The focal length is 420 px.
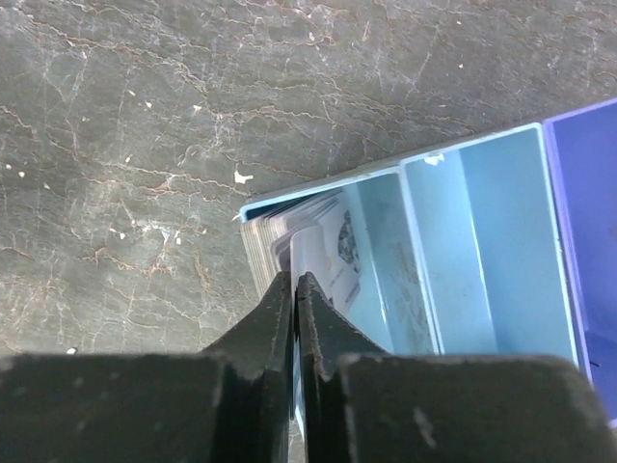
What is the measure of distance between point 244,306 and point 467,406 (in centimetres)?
23.1

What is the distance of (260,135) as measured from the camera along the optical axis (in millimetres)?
244

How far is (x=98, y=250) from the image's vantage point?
0.233m

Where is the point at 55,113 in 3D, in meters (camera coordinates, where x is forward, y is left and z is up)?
(0.220, 0.136, 0.064)

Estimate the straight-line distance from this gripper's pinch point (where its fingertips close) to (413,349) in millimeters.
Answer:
111

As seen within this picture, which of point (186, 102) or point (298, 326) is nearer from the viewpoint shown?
point (298, 326)

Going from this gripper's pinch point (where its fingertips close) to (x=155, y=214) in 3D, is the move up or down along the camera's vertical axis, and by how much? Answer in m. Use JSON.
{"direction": "up", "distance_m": 0.027}

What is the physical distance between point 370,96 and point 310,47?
0.151ft

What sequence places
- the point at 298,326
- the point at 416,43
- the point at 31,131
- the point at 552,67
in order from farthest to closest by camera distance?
the point at 552,67, the point at 416,43, the point at 31,131, the point at 298,326

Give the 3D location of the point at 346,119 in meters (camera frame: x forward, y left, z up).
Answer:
(0.253, -0.023, 0.068)

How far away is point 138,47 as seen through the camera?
8.84 inches

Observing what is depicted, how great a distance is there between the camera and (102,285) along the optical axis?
0.775ft

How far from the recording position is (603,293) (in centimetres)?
27.2

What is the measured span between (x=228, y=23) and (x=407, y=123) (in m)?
0.121

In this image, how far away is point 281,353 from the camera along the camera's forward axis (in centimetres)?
8.1

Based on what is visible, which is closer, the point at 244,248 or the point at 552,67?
the point at 244,248

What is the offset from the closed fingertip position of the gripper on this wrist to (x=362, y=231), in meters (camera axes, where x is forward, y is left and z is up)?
(0.091, -0.036, 0.018)

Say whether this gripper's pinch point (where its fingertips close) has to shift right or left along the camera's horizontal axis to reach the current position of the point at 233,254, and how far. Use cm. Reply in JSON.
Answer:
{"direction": "left", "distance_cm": 4.0}

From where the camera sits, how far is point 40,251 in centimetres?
22.7

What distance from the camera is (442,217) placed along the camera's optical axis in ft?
0.858

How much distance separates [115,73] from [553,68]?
27.5 centimetres

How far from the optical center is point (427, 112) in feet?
0.865

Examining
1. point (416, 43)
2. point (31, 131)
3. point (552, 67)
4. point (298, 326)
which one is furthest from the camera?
point (552, 67)

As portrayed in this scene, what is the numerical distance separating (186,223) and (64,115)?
87 mm

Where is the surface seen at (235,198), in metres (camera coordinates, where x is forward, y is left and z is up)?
(0.245, 0.043, 0.020)

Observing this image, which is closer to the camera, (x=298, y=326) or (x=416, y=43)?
(x=298, y=326)

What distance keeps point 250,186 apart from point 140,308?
96mm
